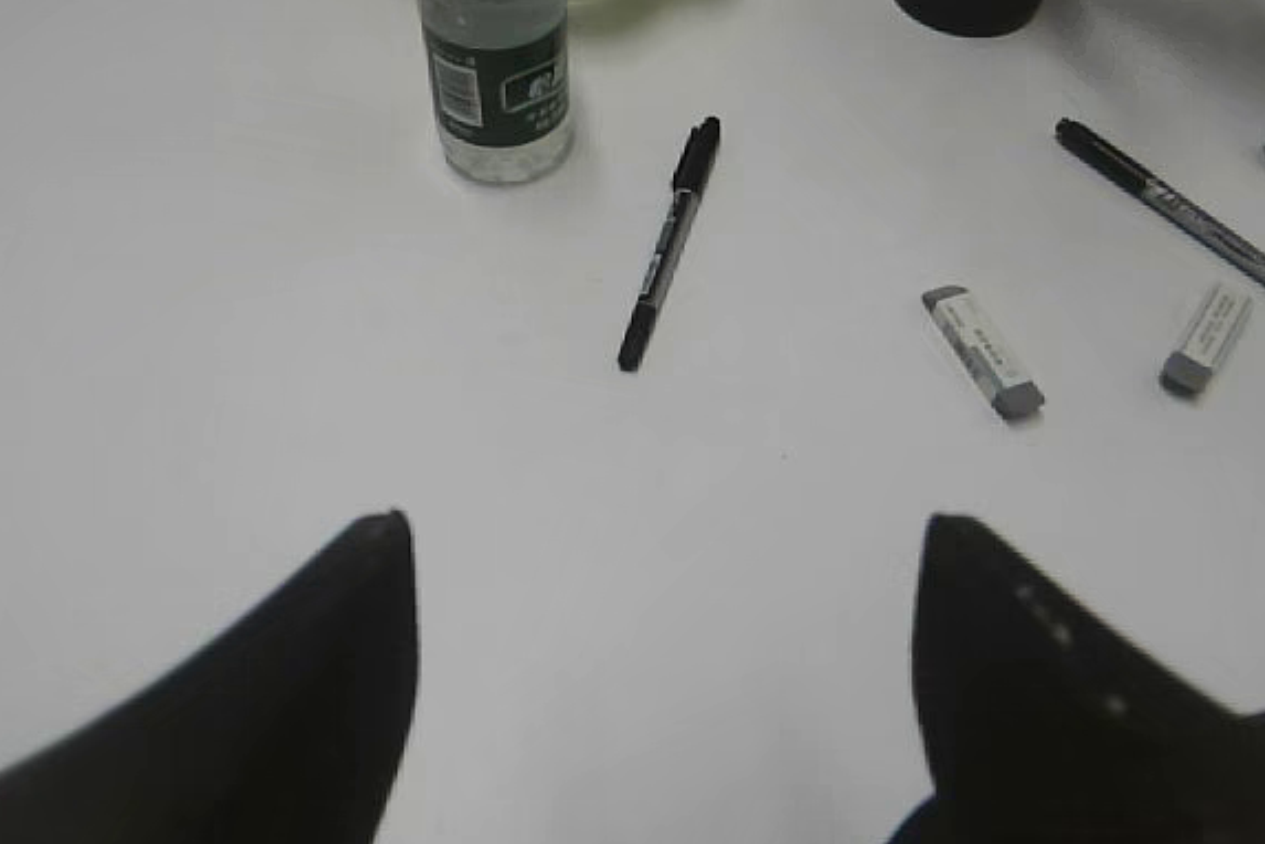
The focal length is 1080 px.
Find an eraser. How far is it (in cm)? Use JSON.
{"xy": [983, 354], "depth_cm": 41.8}
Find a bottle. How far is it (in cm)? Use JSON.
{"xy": [495, 56], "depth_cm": 41.9}
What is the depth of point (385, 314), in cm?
43.4
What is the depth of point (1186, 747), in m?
0.074
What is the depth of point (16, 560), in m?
0.367
